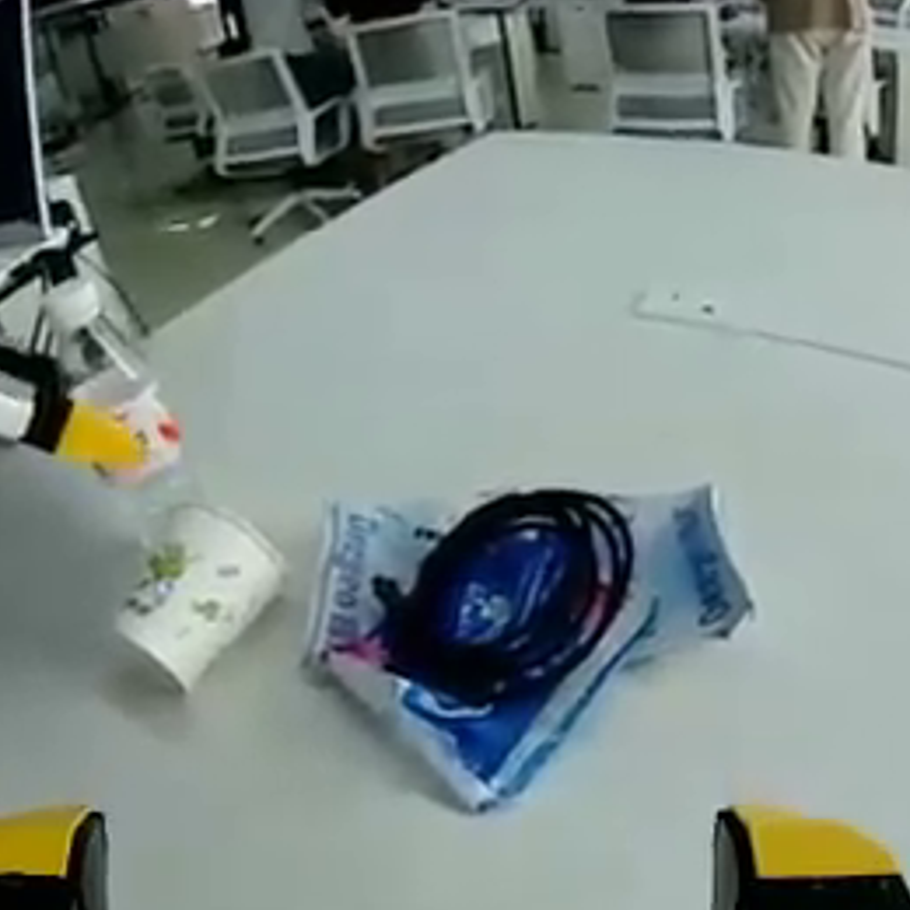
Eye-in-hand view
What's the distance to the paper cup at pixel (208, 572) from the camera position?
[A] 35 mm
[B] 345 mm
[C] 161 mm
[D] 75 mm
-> B
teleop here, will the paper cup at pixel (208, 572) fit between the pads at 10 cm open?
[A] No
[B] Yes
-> B
